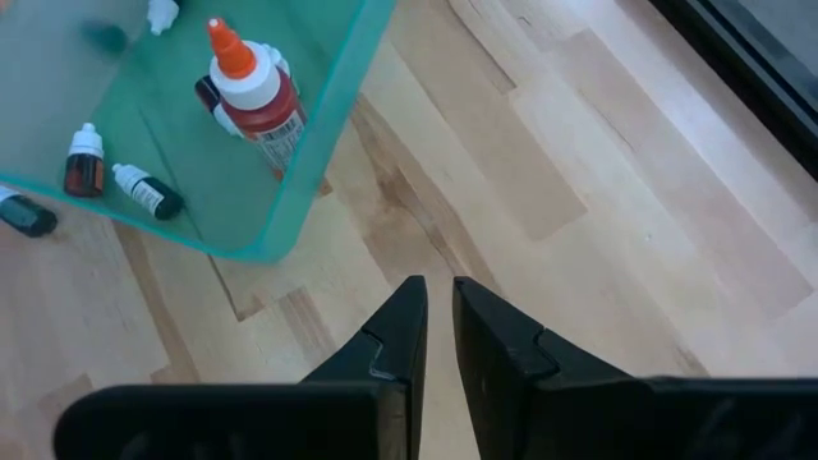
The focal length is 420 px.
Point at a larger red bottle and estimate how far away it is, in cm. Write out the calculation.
Pixel: (260, 97)
Endpoints: (209, 34), (295, 143)
Size in pixels = sqrt((295 - 209)**2 + (143 - 34)**2) = 139 px
Physical size ~ 6.2 cm
Distance from the camera = focal length * physical size / size in pixels = 420 * 6.2 / 139 = 18.7 cm
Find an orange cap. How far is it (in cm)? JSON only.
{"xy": [234, 53], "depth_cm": 17.0}
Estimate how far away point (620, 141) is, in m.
0.276
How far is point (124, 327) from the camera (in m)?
0.245
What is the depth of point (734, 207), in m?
0.263
